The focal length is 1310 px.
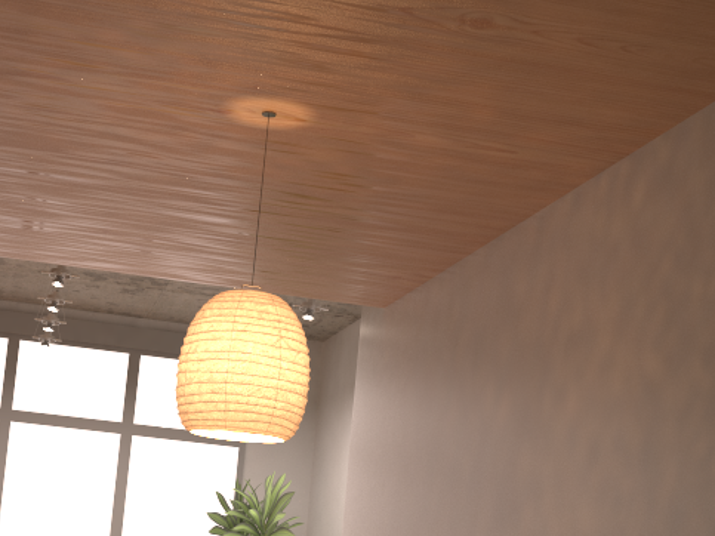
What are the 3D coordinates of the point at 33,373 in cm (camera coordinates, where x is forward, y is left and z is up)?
(1070, 270, -87)

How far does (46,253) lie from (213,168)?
1844mm

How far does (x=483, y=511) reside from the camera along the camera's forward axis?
5100 millimetres

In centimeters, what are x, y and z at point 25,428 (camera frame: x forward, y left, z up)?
(1059, 275, -132)

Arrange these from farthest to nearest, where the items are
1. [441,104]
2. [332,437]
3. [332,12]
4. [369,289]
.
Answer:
[332,437]
[369,289]
[441,104]
[332,12]

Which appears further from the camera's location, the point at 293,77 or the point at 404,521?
the point at 404,521

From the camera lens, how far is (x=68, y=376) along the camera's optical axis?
10774 mm

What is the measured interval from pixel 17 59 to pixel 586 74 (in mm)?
1646

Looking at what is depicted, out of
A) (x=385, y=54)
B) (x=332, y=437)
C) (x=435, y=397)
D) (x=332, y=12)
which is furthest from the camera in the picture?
(x=332, y=437)

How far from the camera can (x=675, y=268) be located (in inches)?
155

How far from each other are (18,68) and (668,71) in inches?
73.9

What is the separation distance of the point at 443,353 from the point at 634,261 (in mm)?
1784

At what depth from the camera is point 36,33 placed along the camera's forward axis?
373cm

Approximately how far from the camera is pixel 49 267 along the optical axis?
370 inches

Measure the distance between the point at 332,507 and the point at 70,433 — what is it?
2296mm

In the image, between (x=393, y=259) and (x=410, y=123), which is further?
(x=393, y=259)

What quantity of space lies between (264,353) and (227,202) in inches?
58.5

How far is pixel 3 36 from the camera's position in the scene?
376 cm

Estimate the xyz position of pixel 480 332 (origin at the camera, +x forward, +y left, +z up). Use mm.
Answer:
(5462, -501, -269)

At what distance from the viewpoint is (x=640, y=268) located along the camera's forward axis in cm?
416

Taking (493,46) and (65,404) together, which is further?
(65,404)

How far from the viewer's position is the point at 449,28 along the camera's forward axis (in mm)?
3535

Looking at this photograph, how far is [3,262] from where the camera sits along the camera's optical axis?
30.8 feet
